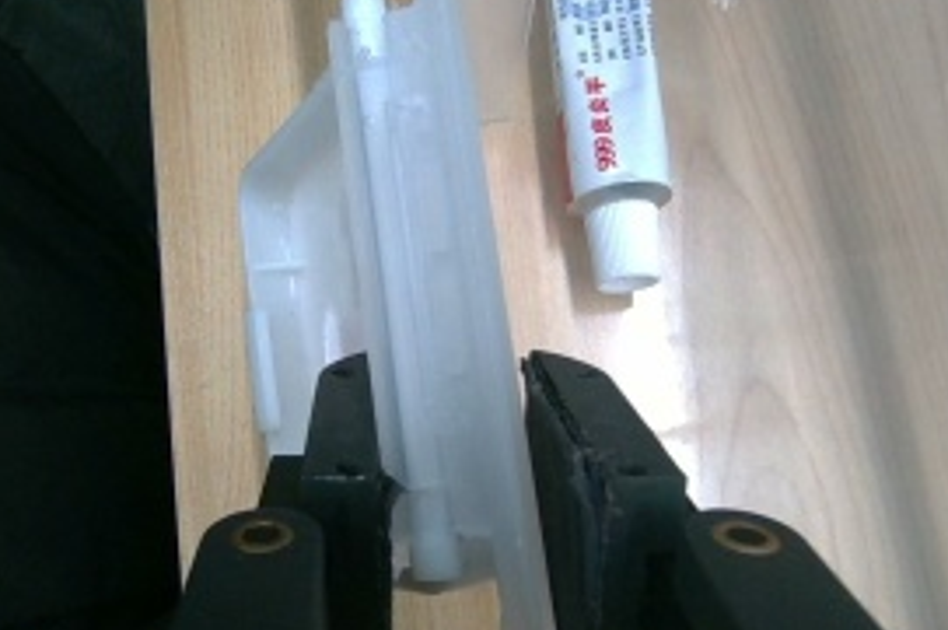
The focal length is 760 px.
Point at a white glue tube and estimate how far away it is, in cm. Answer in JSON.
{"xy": [617, 197], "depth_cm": 15.7}
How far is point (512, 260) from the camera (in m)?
0.174
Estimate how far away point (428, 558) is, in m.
0.071
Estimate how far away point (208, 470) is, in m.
0.171
